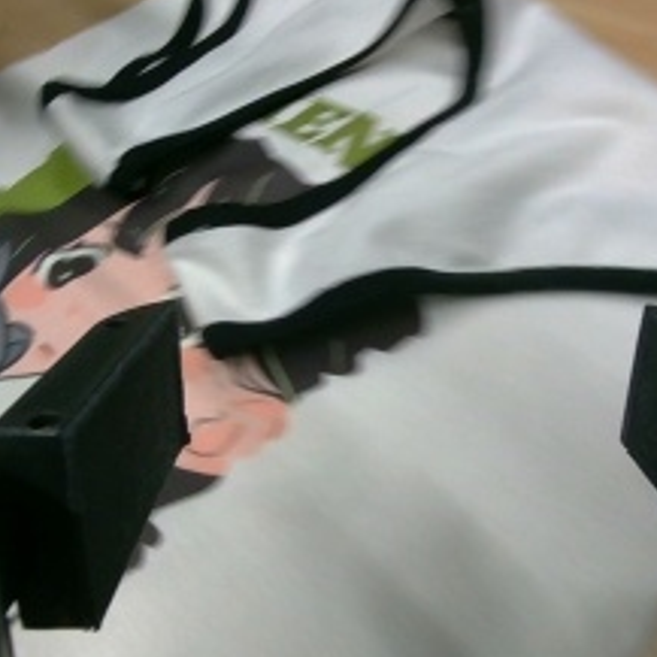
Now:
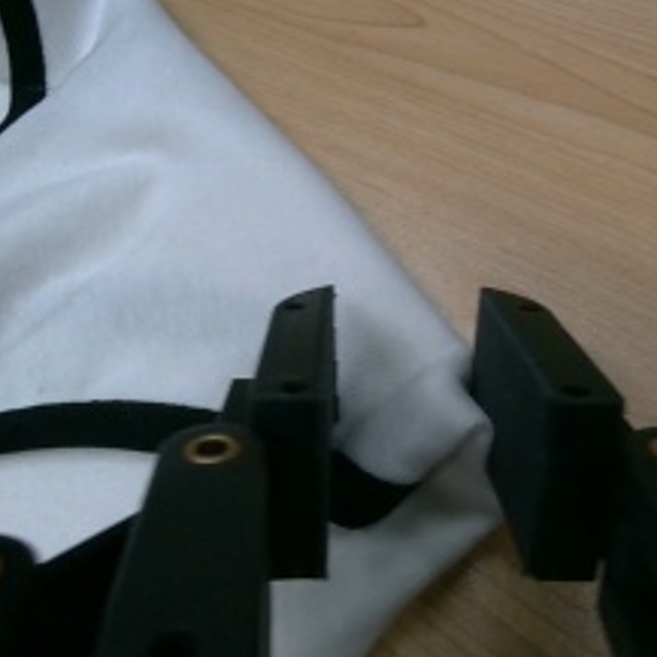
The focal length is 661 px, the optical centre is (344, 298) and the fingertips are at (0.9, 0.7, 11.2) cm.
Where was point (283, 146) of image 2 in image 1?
out of view
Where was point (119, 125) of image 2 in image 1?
[582, 100]
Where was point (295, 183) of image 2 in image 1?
out of view
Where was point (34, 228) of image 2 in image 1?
[537, 156]
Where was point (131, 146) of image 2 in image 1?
[595, 113]
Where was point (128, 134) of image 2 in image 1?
[591, 106]
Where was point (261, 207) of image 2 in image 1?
out of view
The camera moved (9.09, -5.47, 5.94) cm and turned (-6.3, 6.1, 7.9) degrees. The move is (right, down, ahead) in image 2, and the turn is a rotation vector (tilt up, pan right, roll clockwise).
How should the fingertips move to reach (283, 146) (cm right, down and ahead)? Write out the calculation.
In image 1: out of view, so can't triangulate
Depth ≈ 14.0 cm
Right of the camera = (x - centre x) × depth / focal length = (283 - 344) × 14.0 / 661 = -1.3 cm
Down from the camera = (y - centre y) × depth / focal length = (146 - 298) × 14.0 / 661 = -3.2 cm
From the fingertips = (right, down, depth) - fingertips = (-1.3, -3.2, 14.0) - (0.9, 0.7, 11.2) = (-2.2, -3.9, 2.8) cm
Is that point where the fingertips would close? no
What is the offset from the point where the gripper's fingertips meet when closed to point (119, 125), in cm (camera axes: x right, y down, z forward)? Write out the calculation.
In image 1: (582, 100)
Lens distortion: small
Without the rotation = (582, 100) rotated by (6.3, -6.1, -7.9) degrees = (479, -2)
Parallax in x = 479 - 119 = 360 px
Pixels from centre = 479 - 344 = 135 px
Depth = (focal length × move right - pixels from centre × move ahead) / parallax = (661 × 9.09 - 135 × 5.94) / 360 = (6008.49 - 801.9) / 360 = 5206.59 / 360 = 14.5 cm
Right of the camera = (x - centre x) × depth / focal length = (119 - 344) × 14.5 / 661 = -4.9 cm
Down from the camera = (y - centre y) × depth / focal length = (125 - 298) × 14.5 / 661 = -3.8 cm
From the fingertips = (right, down, depth) - fingertips = (-4.9, -3.8, 14.5) - (0.9, 0.7, 11.2) = (-5.8, -4.5, 3.3) cm
Is that point where the fingertips would close? no
